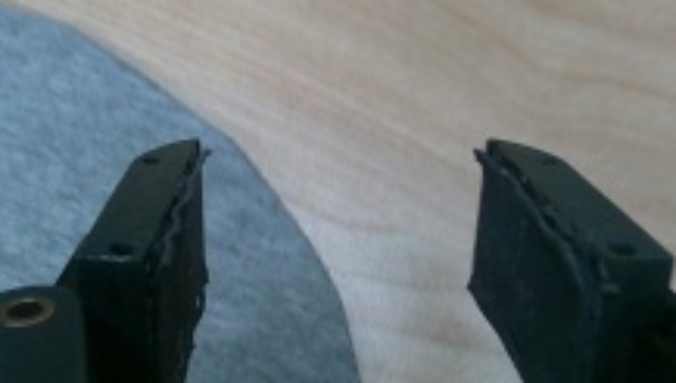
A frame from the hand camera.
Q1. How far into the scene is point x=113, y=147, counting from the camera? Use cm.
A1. Depth: 14.0 centimeters.

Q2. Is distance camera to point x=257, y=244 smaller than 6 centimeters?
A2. No

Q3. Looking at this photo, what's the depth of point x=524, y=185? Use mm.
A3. Somewhere near 90 millimeters.

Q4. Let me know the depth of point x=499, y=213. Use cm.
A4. I'd say 9.5 centimeters.

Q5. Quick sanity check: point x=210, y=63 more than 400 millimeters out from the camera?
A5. No

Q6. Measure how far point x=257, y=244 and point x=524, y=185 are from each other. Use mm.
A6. Close to 64 millimeters.

